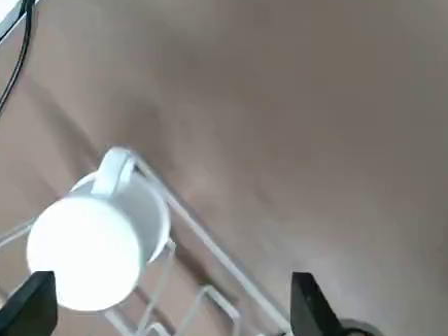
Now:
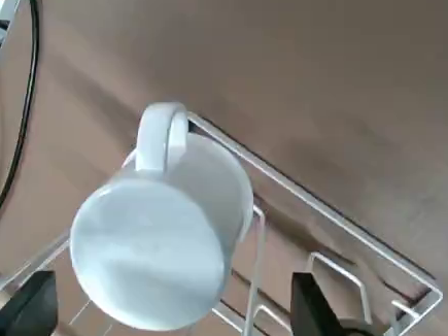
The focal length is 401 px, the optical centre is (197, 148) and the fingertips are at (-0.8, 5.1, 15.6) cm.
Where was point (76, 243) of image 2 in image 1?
[34, 236]
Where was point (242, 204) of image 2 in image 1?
[159, 234]
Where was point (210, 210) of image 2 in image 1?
[137, 232]
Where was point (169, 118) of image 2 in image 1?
[124, 159]
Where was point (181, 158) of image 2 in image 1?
[125, 190]
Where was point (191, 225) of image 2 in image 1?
[122, 239]
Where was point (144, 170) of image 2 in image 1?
[98, 193]
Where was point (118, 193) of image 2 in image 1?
[78, 207]
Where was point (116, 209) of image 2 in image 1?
[73, 218]
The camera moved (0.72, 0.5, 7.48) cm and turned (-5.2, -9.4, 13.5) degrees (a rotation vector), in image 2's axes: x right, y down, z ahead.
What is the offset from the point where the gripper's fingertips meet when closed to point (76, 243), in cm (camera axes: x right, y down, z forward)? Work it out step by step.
Match in image 1: (34, 236)
Lens distortion: small
Corrected for the turn = (34, 236) rotated by (5.2, 9.4, -13.5) degrees = (127, 221)
Parallax in x = 127 − 76 = 51 px
Pixels from centre = 127 − 197 = -70 px
Depth = (focal length × move right − pixels from centre × move ahead) ÷ parallax = (401 × 0.72 − (-70) × 7.48) ÷ 51 = (288.72 − (-523.6)) ÷ 51 = 812.32 ÷ 51 = 15.9 cm
Right of the camera = (x − centre x) × depth ÷ focal length = (76 − 197) × 15.9 ÷ 401 = -4.8 cm
Down from the camera = (y − centre y) × depth ÷ focal length = (243 − 148) × 15.9 ÷ 401 = 3.8 cm
Offset = (right, down, depth) − fingertips = (-4.8, 3.8, 15.9) − (-0.8, 5.1, 15.6) = (-4.0, -1.3, 0.3) cm
If I closed now, would that point be between the fingertips? maybe
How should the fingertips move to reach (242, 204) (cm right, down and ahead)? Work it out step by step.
Match in image 1: (159, 234)
Lens distortion: small
Corrected for the turn = (159, 234) rotated by (5.2, 9.4, -13.5) degrees = (241, 196)
Parallax in y = 196 − 204 = -8 px, too small to triangulate
Depth ≈ 19.0 cm
Right of the camera = (x − centre x) × depth ÷ focal length = (242 − 197) × 19.0 ÷ 401 = 2.1 cm
Down from the camera = (y − centre y) × depth ÷ focal length = (204 − 148) × 19.0 ÷ 401 = 2.7 cm
Offset = (right, down, depth) − fingertips = (2.1, 2.7, 19.0) − (-0.8, 5.1, 15.6) = (2.9, -2.4, 3.4) cm
If I closed now, would that point be between the fingertips? no
